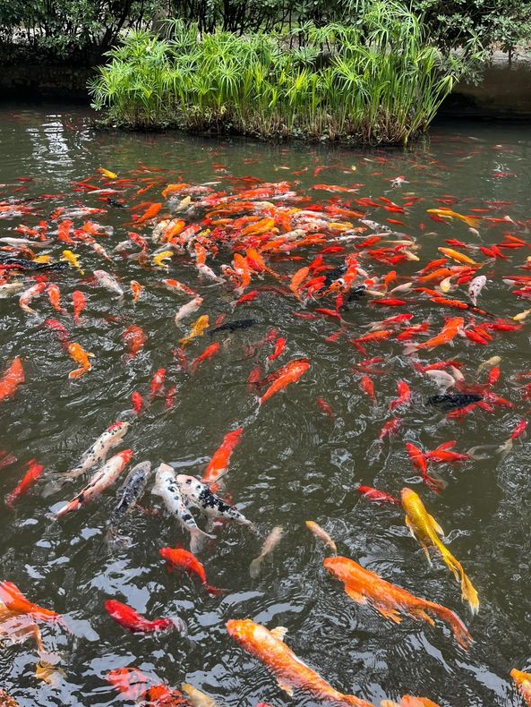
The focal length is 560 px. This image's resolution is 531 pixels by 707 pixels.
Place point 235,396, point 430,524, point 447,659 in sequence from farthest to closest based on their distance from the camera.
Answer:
1. point 235,396
2. point 430,524
3. point 447,659

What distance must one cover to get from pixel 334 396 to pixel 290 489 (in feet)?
2.96

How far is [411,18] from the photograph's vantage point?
31.5 feet

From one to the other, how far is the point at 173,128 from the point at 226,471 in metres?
9.90

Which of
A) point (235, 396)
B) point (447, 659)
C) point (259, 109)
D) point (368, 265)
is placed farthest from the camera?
point (259, 109)

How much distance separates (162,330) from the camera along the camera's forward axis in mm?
4565

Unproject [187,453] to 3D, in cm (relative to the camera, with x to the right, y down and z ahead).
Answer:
(-47, 60, 337)

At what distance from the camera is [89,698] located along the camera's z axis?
2.18 metres

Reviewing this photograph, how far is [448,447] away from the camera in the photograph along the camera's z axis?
338cm

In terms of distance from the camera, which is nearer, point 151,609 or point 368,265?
point 151,609

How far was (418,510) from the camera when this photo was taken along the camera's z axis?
9.34 ft

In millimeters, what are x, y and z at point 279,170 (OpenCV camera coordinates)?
(233, -2959, 8956)

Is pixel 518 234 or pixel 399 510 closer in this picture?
pixel 399 510

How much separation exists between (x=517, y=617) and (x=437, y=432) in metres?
1.24

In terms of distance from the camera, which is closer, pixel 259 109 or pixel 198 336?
pixel 198 336

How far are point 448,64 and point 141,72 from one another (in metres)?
5.86

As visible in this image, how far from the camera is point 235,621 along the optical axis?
2360 mm

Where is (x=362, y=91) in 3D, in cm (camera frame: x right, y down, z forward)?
(167, -453, 956)

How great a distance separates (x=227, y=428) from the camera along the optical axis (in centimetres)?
356

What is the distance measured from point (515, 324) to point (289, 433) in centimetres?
234

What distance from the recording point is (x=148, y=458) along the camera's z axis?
3.30 meters

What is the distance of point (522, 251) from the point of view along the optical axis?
5.94 metres

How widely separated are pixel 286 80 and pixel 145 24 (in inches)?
265
